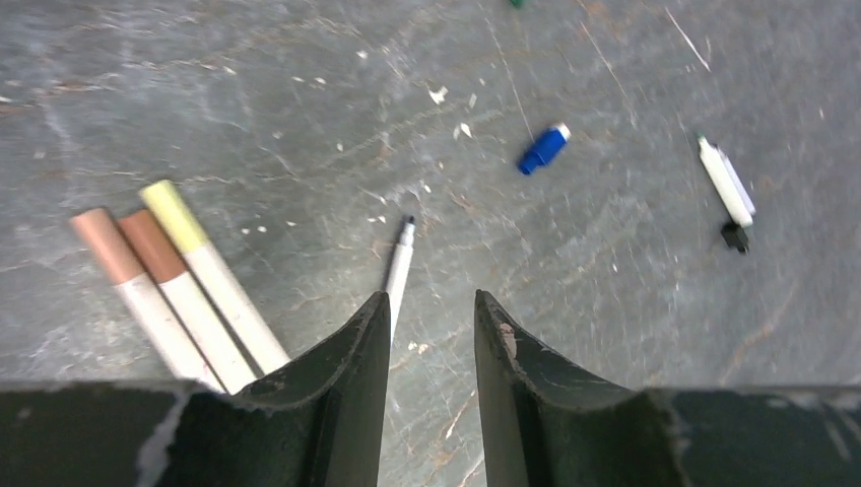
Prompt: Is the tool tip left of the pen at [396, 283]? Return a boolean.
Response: false

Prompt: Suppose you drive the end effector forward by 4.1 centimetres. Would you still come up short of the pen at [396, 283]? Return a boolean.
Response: true

